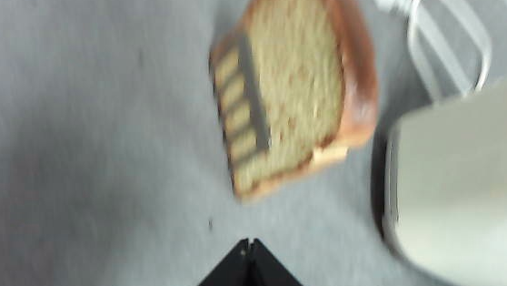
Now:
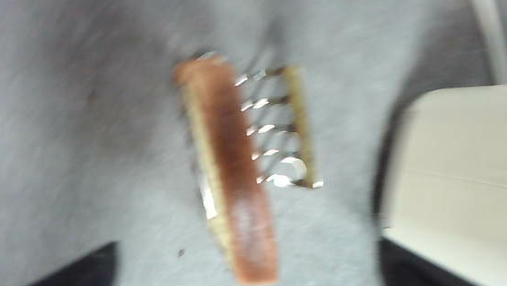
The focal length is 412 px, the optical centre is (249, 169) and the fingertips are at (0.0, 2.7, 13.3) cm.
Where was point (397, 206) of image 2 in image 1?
[397, 195]
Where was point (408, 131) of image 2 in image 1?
[394, 144]
